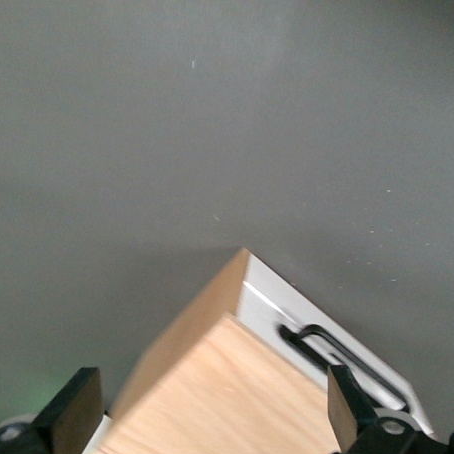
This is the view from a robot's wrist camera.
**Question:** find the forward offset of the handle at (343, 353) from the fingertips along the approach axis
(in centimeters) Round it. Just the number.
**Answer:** 26

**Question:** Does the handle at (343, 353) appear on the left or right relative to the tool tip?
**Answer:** right

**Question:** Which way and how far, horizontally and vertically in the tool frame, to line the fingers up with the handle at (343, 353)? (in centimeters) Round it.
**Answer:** right: 12, then down: 8

